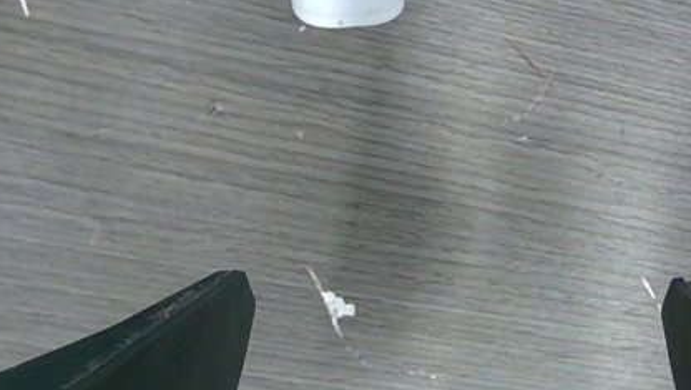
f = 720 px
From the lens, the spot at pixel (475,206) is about 0.215 meters away.
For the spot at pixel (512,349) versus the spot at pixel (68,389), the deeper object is the spot at pixel (512,349).
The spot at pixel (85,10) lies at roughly 0.214 meters from the camera.
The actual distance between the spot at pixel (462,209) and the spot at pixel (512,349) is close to 0.047 meters.
